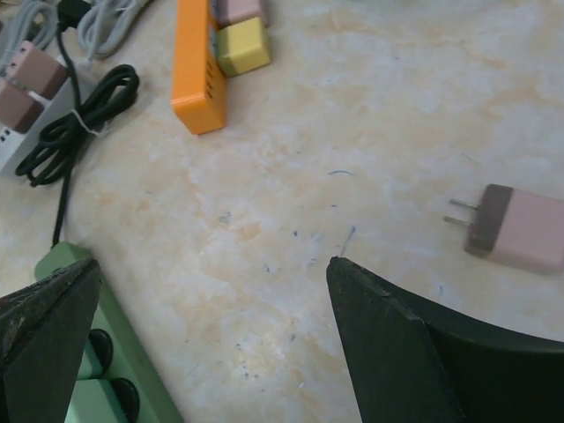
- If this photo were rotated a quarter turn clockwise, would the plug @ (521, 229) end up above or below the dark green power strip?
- below
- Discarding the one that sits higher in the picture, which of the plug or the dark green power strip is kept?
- the dark green power strip
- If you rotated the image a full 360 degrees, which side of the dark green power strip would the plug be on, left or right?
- right
